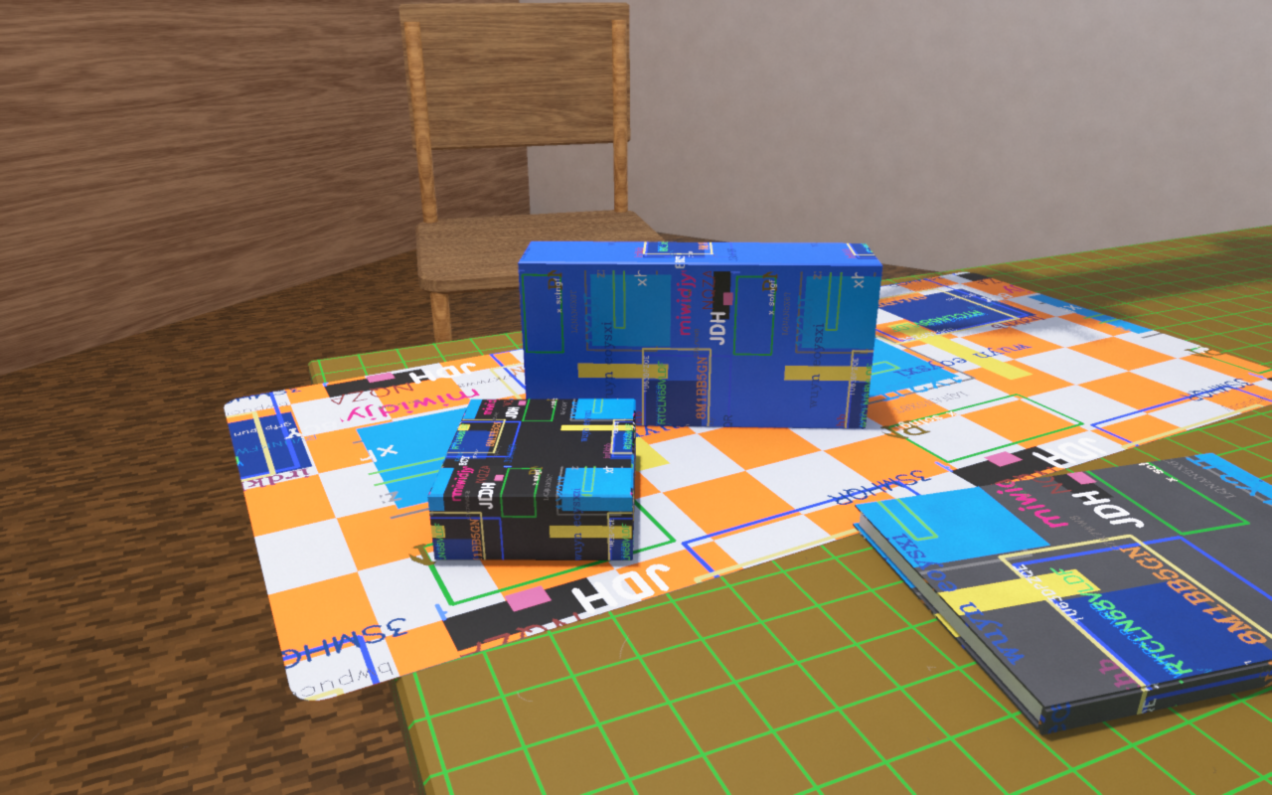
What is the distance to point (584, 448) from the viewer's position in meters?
0.374

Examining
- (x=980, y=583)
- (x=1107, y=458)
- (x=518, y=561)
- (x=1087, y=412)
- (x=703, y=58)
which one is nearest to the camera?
(x=980, y=583)

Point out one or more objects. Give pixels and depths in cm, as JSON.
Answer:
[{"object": "book", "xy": [1096, 583], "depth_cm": 32.0}]

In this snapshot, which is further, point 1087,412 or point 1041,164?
point 1041,164

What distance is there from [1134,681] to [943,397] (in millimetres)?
234

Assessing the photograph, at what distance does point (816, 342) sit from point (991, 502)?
11.2 centimetres

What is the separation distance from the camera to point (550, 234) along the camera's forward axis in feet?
5.541

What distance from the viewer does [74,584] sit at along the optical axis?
57.93 inches

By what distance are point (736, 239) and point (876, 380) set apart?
9.915ft

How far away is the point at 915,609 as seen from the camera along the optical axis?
32.4 centimetres

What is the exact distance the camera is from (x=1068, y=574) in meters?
0.325

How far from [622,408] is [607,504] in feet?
0.254

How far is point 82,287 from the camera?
2416mm

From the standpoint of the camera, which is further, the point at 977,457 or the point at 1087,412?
the point at 1087,412

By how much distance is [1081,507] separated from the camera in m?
0.367

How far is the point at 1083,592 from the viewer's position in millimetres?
315

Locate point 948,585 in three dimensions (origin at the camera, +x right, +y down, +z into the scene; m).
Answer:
(0.109, 0.066, 0.319)

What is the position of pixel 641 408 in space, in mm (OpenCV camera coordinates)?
(3, 6, 457)
